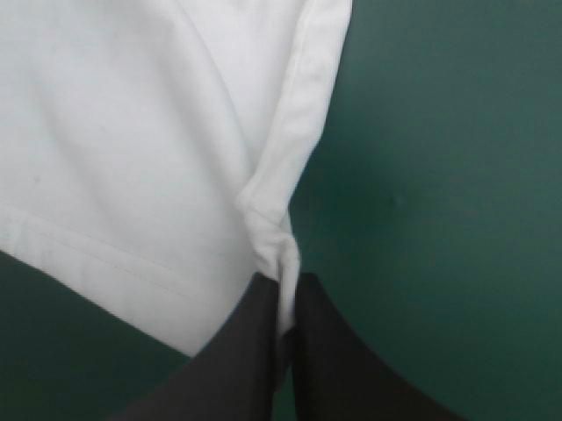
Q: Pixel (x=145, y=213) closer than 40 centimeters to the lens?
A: yes
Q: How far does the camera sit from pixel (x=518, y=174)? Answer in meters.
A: approx. 0.20 meters
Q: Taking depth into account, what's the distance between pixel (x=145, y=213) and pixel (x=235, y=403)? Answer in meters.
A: approx. 0.15 meters
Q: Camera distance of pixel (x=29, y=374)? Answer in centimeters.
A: approx. 24 centimeters
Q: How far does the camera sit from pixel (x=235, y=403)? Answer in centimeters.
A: approx. 6 centimeters
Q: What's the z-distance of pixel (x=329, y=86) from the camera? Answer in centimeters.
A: approx. 20 centimeters
